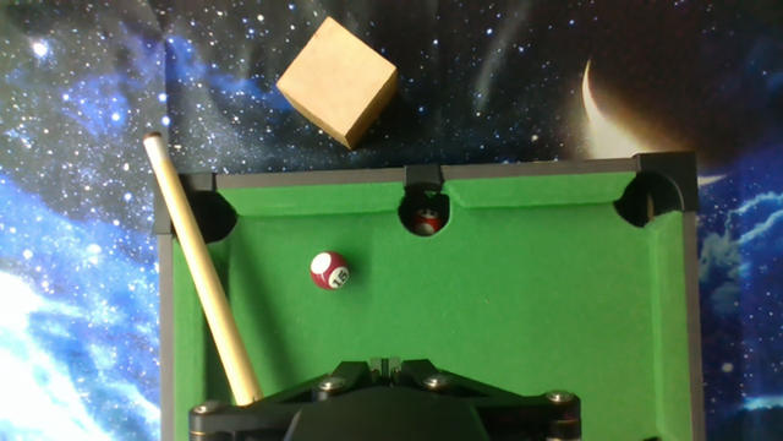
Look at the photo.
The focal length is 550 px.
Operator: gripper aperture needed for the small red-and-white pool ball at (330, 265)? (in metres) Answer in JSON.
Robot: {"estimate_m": 0.023}
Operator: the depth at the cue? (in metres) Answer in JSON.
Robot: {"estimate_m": 0.329}
